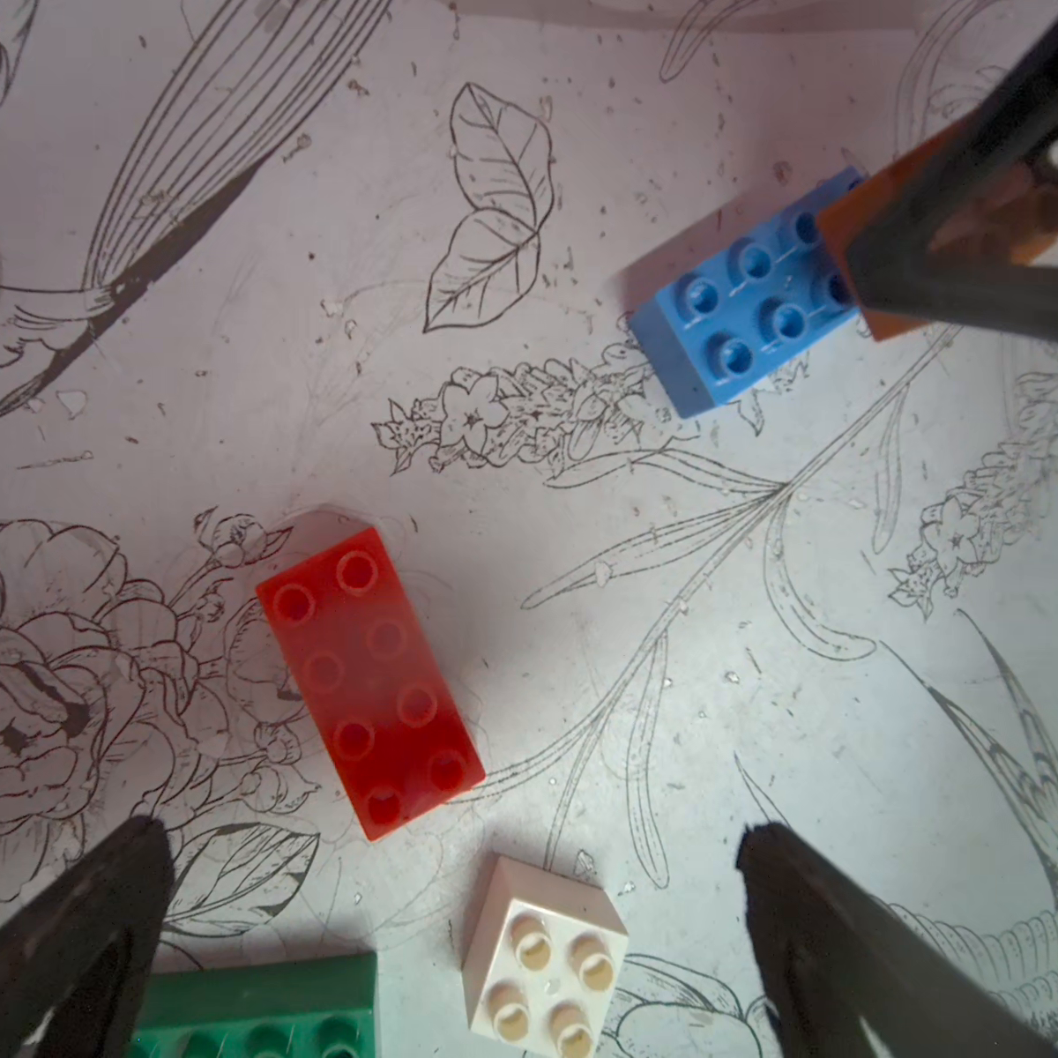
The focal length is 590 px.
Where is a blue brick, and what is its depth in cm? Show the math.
Position in the image: (761, 302)
Edge pixels: (735, 242), (806, 348)
Size in the image = √((806 − 735)² + (348 − 242)²) = 128 px
Physical size ≈ 3.1 cm
Depth = focal length × physical size / size in the image = 590 × 3.1 / 128 = 14.3 cm
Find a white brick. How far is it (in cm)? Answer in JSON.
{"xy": [543, 912], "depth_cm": 14.5}
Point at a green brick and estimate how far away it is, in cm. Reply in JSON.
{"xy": [290, 1008], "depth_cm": 14.3}
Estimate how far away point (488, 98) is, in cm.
16.6
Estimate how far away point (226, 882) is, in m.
0.158
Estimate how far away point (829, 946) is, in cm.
7.5
